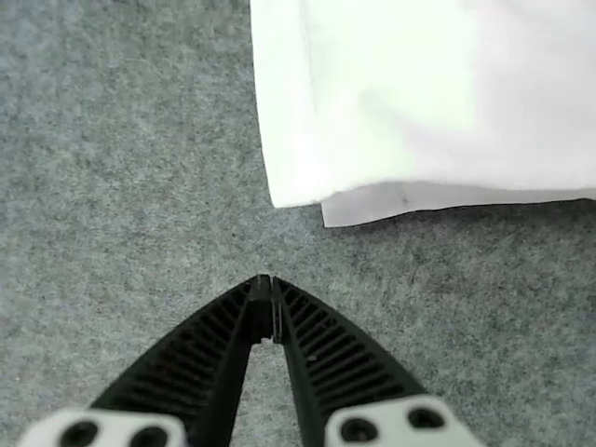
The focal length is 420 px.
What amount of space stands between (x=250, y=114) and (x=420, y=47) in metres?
0.06

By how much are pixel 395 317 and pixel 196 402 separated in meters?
0.10

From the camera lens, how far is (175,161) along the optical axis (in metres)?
0.17

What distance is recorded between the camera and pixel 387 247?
16.2 cm

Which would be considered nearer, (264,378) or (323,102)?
(323,102)

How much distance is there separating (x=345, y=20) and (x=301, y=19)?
0.049 feet

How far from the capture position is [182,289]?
0.18 metres

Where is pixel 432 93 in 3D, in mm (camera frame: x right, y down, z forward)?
(49, -43, 144)

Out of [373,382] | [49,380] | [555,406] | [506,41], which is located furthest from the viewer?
[49,380]

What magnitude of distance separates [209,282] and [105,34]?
0.339ft

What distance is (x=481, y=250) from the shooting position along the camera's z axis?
15.7 cm

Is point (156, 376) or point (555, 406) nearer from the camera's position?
point (156, 376)

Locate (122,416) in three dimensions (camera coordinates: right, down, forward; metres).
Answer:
(-0.029, 0.034, 0.074)

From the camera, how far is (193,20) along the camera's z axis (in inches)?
6.04

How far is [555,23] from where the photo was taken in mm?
135

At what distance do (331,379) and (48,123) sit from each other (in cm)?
15.1

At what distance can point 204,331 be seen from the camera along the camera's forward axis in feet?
0.34

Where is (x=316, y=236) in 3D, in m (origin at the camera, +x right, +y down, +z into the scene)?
(0.011, 0.007, 0.165)

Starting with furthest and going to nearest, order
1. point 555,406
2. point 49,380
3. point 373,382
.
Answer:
point 49,380
point 555,406
point 373,382

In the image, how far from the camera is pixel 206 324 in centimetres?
10.8

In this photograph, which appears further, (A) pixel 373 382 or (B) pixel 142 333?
(B) pixel 142 333

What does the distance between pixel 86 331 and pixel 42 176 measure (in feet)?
0.23

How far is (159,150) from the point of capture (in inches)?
6.55
